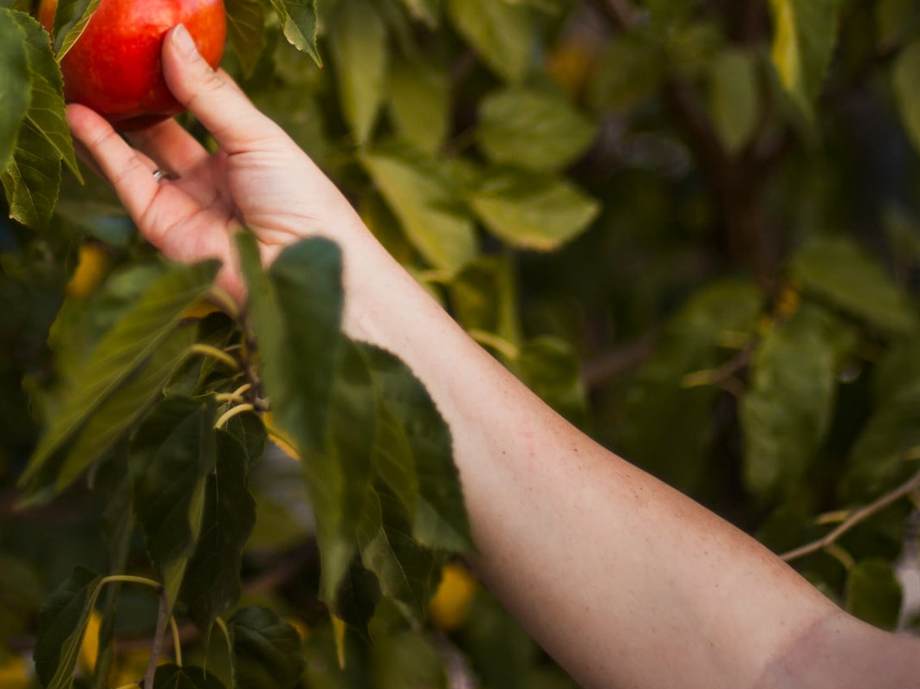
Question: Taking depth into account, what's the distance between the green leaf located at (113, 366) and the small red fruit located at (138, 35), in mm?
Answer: About 183mm apart.

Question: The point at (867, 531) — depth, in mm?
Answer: The camera is 1052mm from the point at (867, 531).

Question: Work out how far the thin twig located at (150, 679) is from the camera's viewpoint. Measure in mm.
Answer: It's about 761mm away.

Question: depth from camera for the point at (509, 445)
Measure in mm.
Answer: Looks like 785mm.

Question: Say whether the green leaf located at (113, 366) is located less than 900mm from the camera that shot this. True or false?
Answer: true

